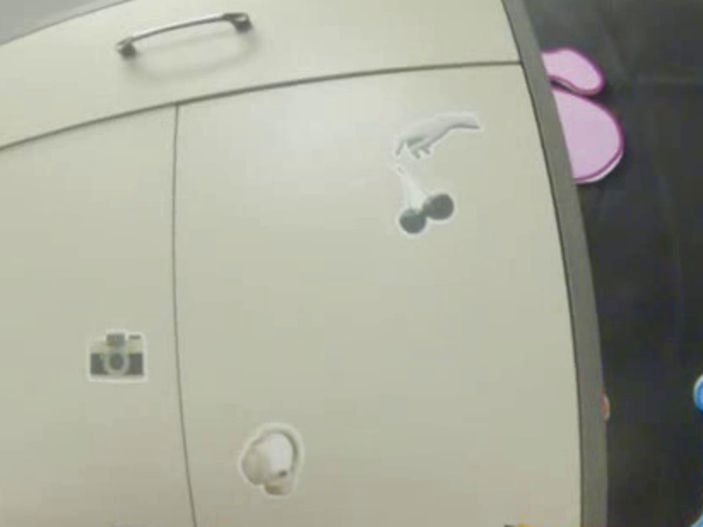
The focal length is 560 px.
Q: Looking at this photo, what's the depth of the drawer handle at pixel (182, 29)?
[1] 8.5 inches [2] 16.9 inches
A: 2
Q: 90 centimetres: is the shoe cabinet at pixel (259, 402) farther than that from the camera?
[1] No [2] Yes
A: 1
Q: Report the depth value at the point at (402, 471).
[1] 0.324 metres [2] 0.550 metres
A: 1
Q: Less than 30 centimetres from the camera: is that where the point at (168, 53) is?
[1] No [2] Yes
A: 1
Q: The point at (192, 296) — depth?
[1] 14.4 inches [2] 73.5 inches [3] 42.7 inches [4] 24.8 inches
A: 1
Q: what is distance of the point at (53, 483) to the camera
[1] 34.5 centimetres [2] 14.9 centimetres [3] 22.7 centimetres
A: 1
